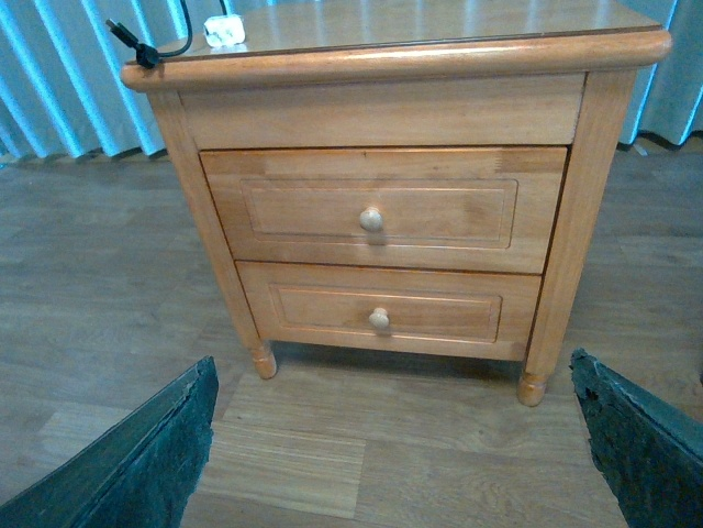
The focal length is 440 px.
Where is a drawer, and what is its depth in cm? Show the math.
Position in the image: (403, 310)
Edge pixels: (248, 300), (532, 318)
Apparent span = sqrt((532 - 248)^2 + (318 - 300)^2) = 285 px
Real span ≈ 37.4 cm
Distance from the camera = focal length * real span / apparent span = 440 * 37.4 / 285 = 57.7 cm
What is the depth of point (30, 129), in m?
1.638
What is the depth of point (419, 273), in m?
0.518
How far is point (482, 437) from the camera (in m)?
0.611
